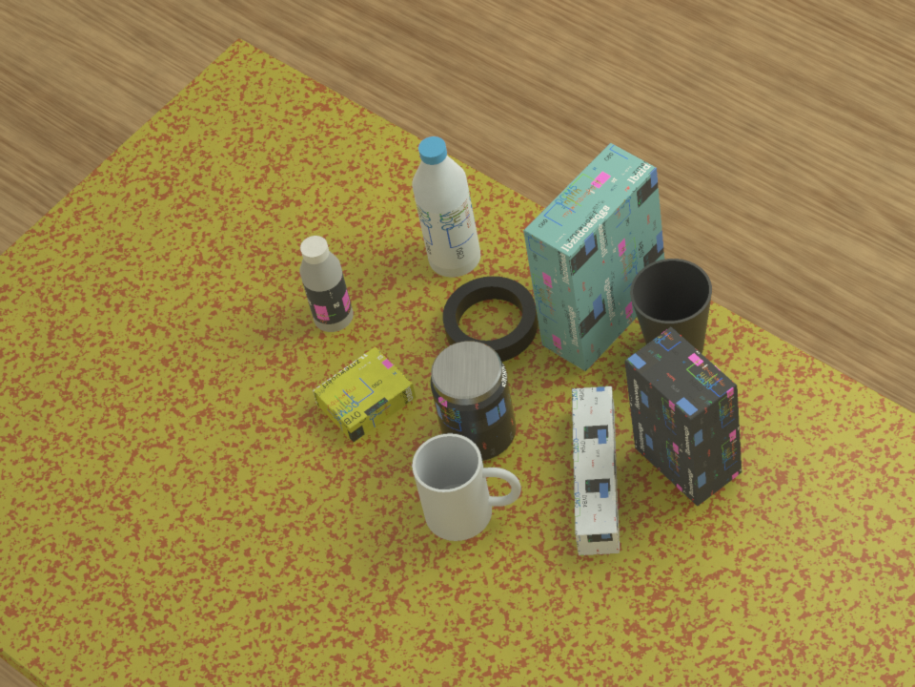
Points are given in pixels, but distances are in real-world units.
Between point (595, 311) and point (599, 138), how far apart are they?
1.23 m

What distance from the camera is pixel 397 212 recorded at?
2.76 meters

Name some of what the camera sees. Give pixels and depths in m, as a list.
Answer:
- box (684, 415): 2.339 m
- mug (457, 487): 2.512 m

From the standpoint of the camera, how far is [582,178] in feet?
8.14

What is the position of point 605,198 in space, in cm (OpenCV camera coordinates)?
(15.7, -15.3, 246.1)

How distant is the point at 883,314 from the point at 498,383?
115.6 cm

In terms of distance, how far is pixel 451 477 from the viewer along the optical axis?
98.55 inches

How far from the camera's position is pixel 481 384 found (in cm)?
244.4

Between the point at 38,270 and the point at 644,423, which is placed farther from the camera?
the point at 38,270

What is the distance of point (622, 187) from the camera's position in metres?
2.47

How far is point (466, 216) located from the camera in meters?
2.62

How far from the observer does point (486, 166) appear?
12.186 feet

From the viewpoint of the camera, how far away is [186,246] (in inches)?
108.96

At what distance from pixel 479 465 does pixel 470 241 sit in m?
0.34

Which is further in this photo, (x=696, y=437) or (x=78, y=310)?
(x=78, y=310)

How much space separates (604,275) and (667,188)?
45.63 inches

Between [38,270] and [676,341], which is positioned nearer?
[676,341]

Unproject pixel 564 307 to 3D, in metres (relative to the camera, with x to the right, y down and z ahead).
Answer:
(0.116, -0.039, 2.510)
